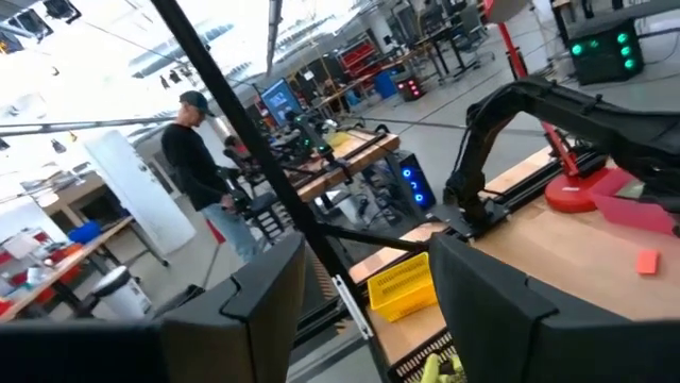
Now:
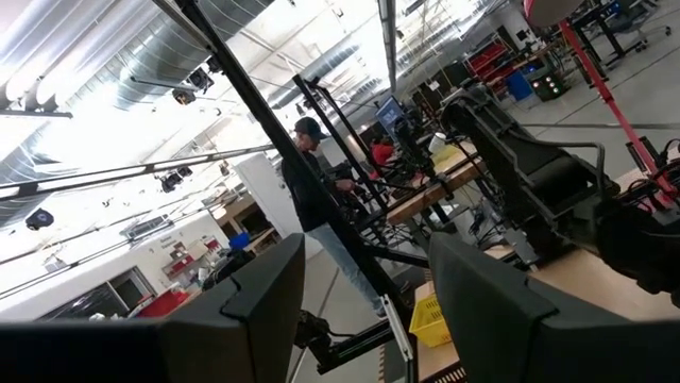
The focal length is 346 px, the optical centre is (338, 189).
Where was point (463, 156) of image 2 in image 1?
[360, 143]
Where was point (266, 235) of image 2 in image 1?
[122, 225]
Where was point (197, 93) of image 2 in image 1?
[27, 40]
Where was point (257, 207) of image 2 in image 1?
[107, 193]
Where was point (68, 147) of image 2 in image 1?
out of view
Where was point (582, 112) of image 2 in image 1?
[438, 114]
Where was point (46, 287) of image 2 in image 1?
out of view
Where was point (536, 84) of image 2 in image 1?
[401, 85]
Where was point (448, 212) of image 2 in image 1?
[332, 197]
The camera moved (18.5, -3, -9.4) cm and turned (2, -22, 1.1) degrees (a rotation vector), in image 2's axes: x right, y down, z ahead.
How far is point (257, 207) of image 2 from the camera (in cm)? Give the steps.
Same point in image 1: (107, 193)
Lens distortion: small
Corrected for the turn = (107, 193) rotated by (-2, 22, -1.1) degrees = (266, 206)
Parallax in x = 266 - 257 = 9 px, too small to triangulate
Estimated depth ≈ 596.7 cm
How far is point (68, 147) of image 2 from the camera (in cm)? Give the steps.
Same point in image 1: out of view, so can't triangulate
Estimated depth ≈ 303.1 cm
